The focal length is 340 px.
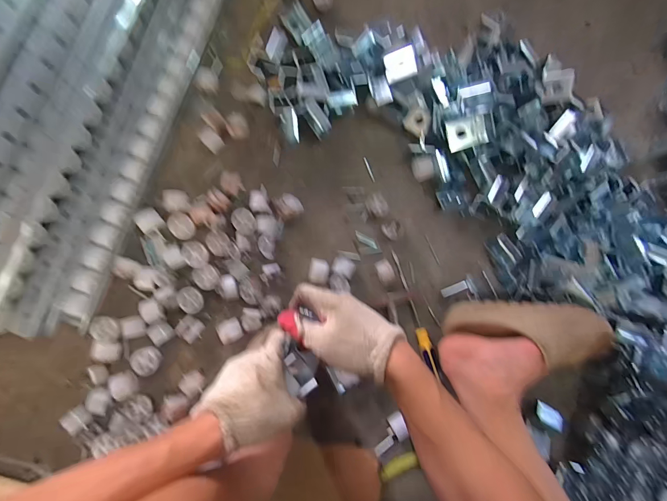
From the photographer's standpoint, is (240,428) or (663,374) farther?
(663,374)

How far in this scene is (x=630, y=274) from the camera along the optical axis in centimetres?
59.5

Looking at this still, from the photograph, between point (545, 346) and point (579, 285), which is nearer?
point (545, 346)

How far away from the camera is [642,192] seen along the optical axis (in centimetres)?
63.8

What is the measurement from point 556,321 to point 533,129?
331mm

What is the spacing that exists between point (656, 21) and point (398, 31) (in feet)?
1.974

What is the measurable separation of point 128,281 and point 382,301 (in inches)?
16.01

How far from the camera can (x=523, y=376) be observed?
1.606 feet

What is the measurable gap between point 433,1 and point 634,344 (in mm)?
715

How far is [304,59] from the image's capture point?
58.2 cm

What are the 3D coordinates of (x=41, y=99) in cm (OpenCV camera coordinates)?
(-38.1, -19.7, 44.3)

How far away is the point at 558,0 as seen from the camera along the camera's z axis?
690mm

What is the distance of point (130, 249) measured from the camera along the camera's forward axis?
52.9 cm

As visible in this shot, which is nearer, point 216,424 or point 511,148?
point 216,424

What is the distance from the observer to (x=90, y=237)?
49.2 cm

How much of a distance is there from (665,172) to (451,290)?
52.2 centimetres

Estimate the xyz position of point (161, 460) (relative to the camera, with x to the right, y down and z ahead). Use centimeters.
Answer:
(-14.1, 17.3, 27.9)

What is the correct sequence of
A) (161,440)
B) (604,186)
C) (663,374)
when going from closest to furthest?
(161,440)
(663,374)
(604,186)

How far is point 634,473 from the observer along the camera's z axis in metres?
0.501

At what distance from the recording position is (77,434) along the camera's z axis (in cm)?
50.2

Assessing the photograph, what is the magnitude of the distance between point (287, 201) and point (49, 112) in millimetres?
333

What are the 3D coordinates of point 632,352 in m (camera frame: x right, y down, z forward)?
(0.496, 0.169, 0.562)

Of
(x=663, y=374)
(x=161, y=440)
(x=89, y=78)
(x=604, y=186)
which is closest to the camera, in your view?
(x=161, y=440)
